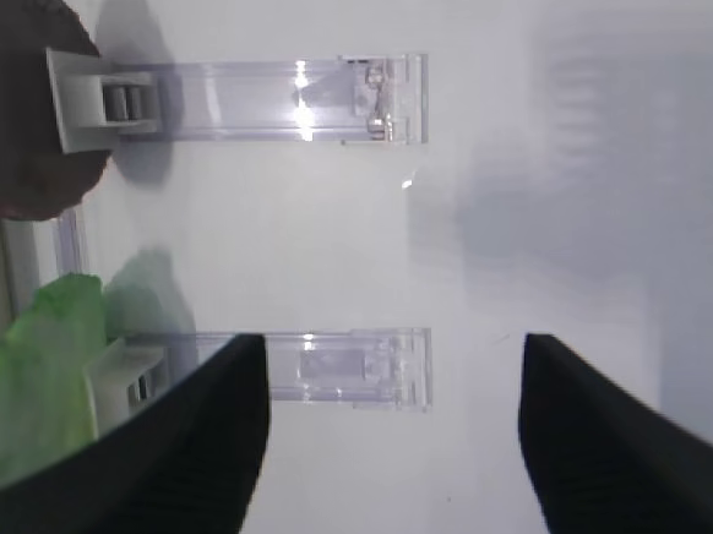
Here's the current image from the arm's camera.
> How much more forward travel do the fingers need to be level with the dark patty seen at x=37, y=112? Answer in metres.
0.116 m.
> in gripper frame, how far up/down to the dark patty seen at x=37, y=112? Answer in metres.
Up by 0.035 m.
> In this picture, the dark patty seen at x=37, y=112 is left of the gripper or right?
Left.
